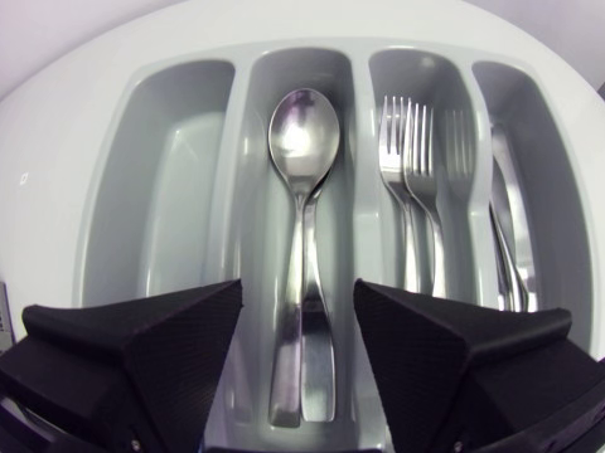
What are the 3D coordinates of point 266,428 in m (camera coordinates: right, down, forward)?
(-0.020, 0.116, 0.133)

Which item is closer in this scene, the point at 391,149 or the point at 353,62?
the point at 353,62

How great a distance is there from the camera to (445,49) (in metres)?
0.13

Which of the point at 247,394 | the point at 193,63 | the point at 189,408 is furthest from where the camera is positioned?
the point at 193,63

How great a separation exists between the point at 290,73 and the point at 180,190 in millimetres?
106

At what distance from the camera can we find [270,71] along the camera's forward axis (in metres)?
0.15

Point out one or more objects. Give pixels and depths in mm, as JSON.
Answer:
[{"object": "drawer organizer", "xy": [161, 189], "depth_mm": 184}]

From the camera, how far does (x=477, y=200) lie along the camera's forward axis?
5.25 inches

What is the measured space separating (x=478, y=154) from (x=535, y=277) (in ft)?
0.29

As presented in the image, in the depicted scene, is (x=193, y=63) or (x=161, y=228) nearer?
(x=193, y=63)

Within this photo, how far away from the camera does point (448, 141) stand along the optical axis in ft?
0.50

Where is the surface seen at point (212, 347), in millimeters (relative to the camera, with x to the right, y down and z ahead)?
(-30, 41, 86)

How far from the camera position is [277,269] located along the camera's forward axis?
0.16 m

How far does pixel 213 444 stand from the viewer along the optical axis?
0.311 feet

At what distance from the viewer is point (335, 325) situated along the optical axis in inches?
5.79

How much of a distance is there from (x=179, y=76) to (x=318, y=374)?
0.20 m

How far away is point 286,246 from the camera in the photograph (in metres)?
0.16
